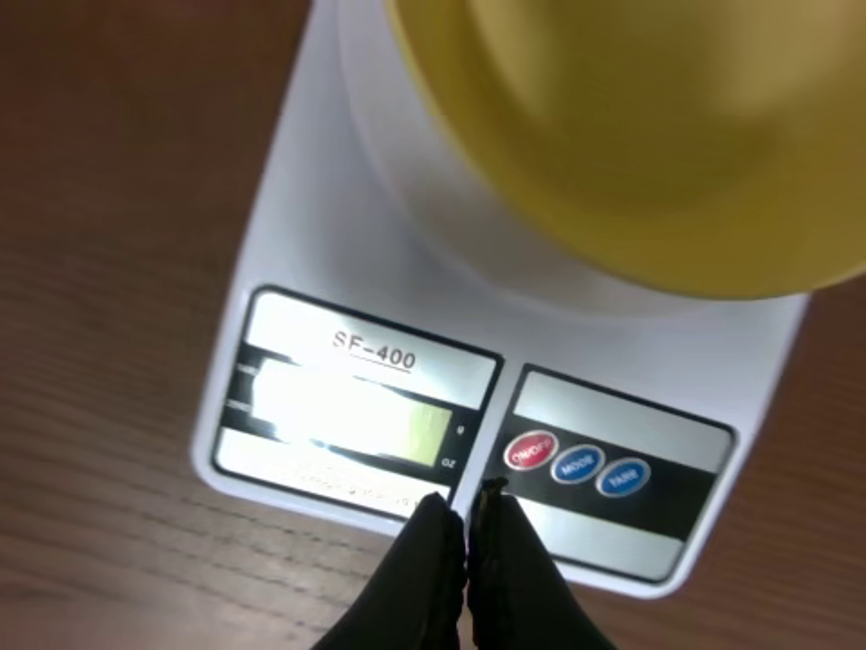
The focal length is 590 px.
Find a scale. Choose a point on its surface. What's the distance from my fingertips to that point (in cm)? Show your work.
Where the fingertips would meet: pixel (465, 533), depth ≈ 9.5 cm
Scale: pixel (403, 385), depth ≈ 15.7 cm
Forward = object depth − fingertip depth = 15.7 − 9.5 = 6.2 cm
Right of the fingertips ≈ -1.7 cm
Down from the fingertips ≈ -1.8 cm
Distance = √(forward² + right² + down²) = √(6.2² + (-1.7)² + (-1.8)²) = 6.7 cm
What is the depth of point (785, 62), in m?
0.13
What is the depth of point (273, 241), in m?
0.15
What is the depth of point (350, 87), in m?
0.14
